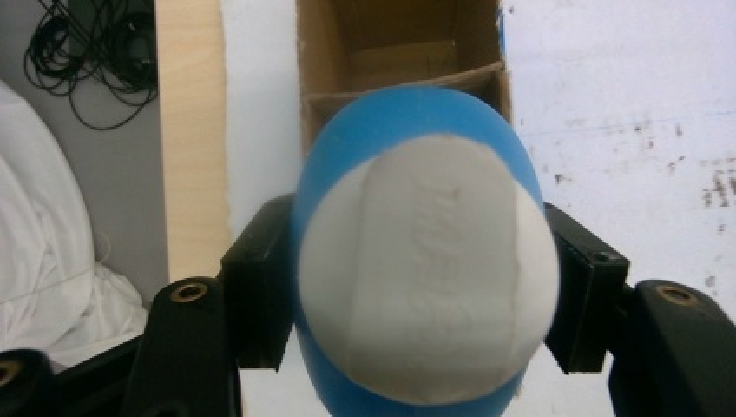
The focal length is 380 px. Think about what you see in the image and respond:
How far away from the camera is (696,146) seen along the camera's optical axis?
0.309 metres

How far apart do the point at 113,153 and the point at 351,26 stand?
1.131m

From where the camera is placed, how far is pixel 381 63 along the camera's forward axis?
13.70 inches

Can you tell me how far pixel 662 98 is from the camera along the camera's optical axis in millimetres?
314

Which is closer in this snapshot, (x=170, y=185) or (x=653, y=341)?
(x=653, y=341)

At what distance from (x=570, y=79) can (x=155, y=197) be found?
1128 millimetres

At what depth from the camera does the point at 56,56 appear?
117.3 cm

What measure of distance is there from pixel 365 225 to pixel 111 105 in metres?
1.381

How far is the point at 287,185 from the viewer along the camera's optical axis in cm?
36.5

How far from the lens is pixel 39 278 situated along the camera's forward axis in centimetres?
105.9

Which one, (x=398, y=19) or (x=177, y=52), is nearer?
(x=398, y=19)

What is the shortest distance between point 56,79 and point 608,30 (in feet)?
4.881

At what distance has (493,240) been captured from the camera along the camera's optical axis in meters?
0.060

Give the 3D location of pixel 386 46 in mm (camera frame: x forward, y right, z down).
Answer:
(345, 16, -150)

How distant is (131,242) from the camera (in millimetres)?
1117

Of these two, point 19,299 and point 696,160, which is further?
point 19,299

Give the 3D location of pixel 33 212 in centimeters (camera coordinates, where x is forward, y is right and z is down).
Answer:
(108.9, -97.5, 1.1)

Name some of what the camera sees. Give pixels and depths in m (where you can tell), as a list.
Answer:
- cardboard divider (408,82)
- blue bottle (422,287): 0.059 m
